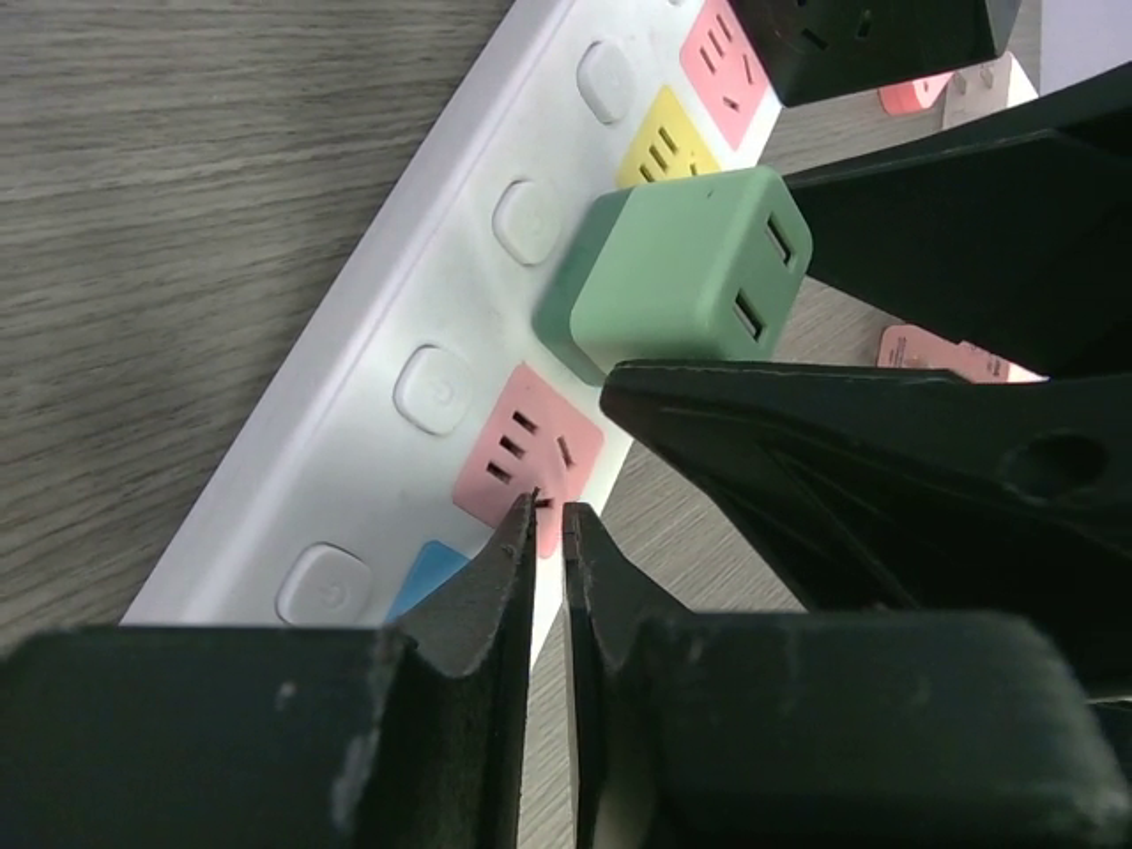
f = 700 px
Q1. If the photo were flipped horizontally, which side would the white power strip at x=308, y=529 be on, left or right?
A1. right

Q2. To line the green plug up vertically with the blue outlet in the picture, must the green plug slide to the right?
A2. no

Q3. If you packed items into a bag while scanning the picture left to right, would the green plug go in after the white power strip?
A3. yes

